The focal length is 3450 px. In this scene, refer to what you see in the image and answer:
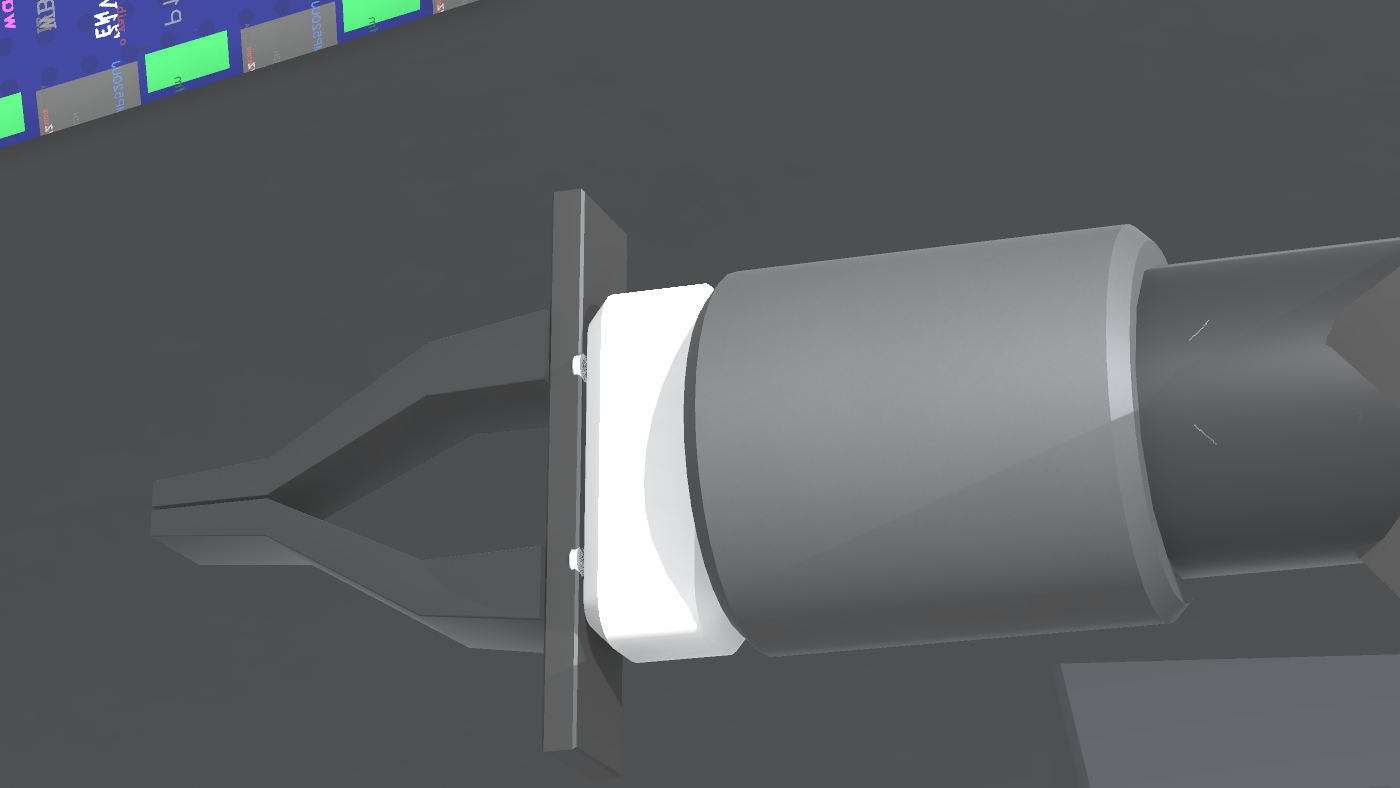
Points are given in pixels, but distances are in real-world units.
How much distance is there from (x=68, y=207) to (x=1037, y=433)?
7.139 ft

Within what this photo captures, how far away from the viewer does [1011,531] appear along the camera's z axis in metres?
0.53

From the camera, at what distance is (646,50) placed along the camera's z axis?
9.421 feet

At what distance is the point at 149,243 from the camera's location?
2.58 m

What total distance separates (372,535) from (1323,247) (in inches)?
68.29

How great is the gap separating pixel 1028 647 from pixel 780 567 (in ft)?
5.30

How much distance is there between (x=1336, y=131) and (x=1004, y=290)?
2.27 metres

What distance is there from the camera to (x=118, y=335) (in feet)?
8.10

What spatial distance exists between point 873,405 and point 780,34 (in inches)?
93.77

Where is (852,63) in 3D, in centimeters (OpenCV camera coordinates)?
(12.6, -27.3, 285.2)

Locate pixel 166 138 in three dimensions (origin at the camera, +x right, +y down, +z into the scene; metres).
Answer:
(-0.422, -0.202, 2.731)

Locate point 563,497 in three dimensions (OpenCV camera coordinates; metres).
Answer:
(-0.023, 0.017, 0.573)

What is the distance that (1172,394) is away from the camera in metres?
0.53

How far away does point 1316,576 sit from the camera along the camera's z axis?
2.21 m

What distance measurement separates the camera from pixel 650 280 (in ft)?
8.33

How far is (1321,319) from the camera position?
20.69 inches

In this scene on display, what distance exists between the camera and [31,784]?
6.634ft

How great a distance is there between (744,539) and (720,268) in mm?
2013
